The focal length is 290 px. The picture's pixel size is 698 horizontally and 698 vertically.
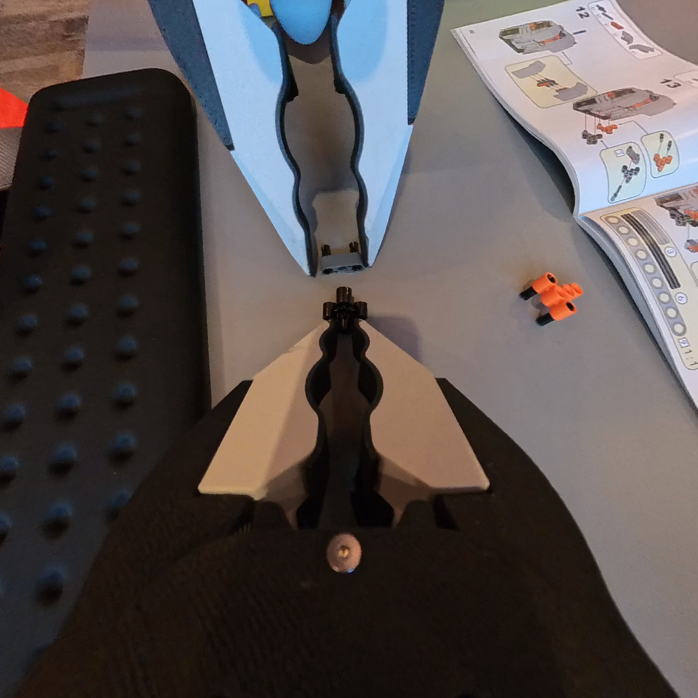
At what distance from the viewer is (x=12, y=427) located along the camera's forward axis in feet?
0.41

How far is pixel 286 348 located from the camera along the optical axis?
0.15 meters

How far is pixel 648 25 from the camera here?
218 millimetres

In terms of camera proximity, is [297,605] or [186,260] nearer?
[297,605]

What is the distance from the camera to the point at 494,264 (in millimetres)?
164

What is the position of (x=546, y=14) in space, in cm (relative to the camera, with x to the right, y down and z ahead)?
(15.0, -25.4, 22.3)

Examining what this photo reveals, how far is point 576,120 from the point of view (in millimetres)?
179

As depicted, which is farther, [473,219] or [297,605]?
[473,219]

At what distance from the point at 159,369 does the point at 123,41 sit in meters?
0.28

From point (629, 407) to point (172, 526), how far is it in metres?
0.19

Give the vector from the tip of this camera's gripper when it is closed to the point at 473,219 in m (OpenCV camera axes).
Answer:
(0.075, -0.064, 0.020)

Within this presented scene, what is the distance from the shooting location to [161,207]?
0.16m

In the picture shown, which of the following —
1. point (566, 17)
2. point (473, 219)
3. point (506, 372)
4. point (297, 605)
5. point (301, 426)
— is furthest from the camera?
point (566, 17)

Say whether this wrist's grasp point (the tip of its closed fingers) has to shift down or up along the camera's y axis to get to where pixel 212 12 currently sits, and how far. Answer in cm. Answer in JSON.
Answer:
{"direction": "up", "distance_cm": 9.5}

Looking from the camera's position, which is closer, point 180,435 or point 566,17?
point 180,435

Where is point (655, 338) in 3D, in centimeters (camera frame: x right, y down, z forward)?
(15.7, -0.5, 15.0)

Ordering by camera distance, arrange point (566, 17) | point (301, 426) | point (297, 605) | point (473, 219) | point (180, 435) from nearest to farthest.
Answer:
1. point (297, 605)
2. point (301, 426)
3. point (180, 435)
4. point (473, 219)
5. point (566, 17)

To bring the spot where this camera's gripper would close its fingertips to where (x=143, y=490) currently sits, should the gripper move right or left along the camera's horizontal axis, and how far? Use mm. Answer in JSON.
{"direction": "left", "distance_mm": 43}

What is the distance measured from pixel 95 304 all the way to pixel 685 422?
28.4cm

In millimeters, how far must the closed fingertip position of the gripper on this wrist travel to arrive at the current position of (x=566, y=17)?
297

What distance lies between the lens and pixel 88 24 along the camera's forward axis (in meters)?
0.24

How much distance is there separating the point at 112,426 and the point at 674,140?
0.32m

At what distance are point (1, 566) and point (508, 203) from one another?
0.946 feet

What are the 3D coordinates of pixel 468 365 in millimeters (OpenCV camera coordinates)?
(60, 8, 148)

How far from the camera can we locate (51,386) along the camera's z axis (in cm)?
12.8

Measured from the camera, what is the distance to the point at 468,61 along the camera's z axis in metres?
0.21

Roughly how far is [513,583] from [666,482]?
14.4cm
